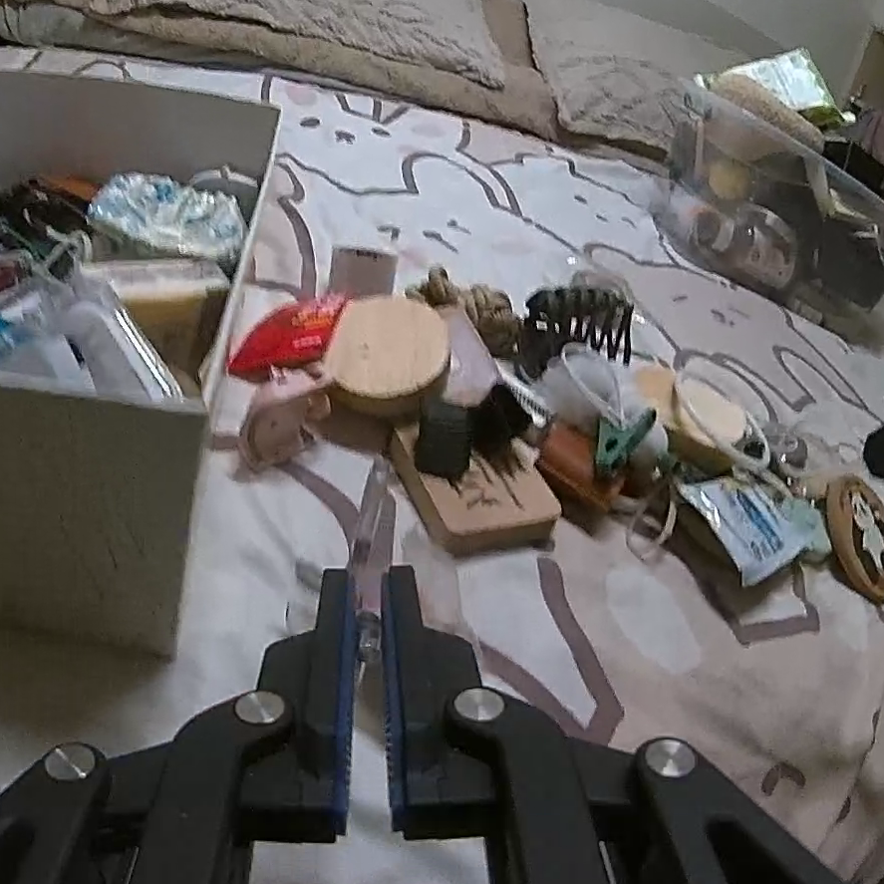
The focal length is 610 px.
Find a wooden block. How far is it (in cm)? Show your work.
Location: (493, 509)
Endpoints: (400, 479), (551, 530)
Apparent size = √((551 - 400)² + (530 - 479)²) = 159 px
Physical size ≈ 7.5 cm
Distance from the camera = focal length × physical size / apparent size = 610 × 7.5 / 159 = 28.8 cm
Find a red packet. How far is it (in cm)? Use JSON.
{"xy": [288, 338], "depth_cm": 31.7}
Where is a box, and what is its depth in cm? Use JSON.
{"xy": [753, 203], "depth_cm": 59.7}
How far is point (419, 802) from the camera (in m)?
0.062
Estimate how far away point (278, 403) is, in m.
0.265
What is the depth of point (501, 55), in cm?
89.6
